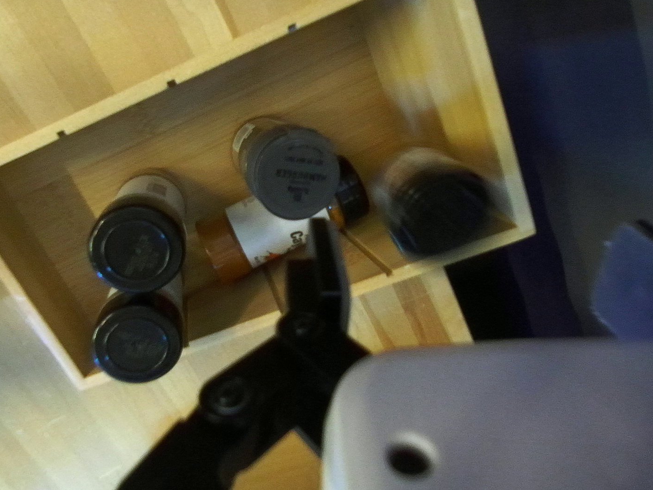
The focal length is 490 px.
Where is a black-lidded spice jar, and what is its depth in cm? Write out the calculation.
Position in the image: (137, 237)
Endpoints: (90, 232), (184, 231)
Size in the image = √((184 − 90)² + (232 − 231)²) = 94 px
Physical size ≈ 4.2 cm
Depth = focal length × physical size ÷ size in the image = 490 × 4.2 ÷ 94 = 21.9 cm
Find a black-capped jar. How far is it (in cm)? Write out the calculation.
Position in the image: (140, 330)
Endpoints: (94, 332), (184, 327)
Size in the image = √((184 − 94)² + (332 − 327)²) = 90 px
Physical size ≈ 4.3 cm
Depth = focal length × physical size ÷ size in the image = 490 × 4.3 ÷ 90 = 23.4 cm
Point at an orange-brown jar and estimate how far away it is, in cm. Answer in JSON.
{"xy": [245, 235], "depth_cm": 30.4}
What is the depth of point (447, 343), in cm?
41.7
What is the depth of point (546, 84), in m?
0.419
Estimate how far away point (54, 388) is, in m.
0.365
